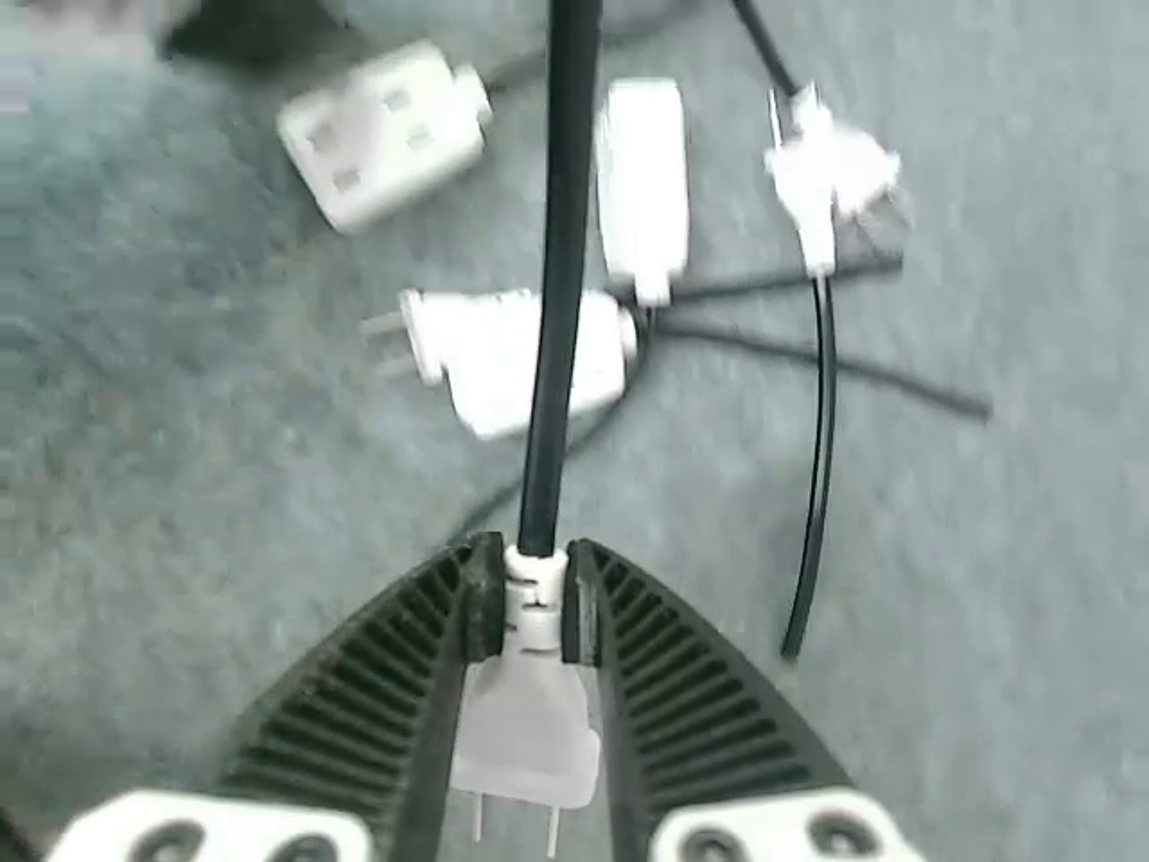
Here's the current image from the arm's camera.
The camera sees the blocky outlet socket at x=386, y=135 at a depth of 24cm.
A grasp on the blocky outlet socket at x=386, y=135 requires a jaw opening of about 4cm.
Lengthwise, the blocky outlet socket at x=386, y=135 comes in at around 6cm.
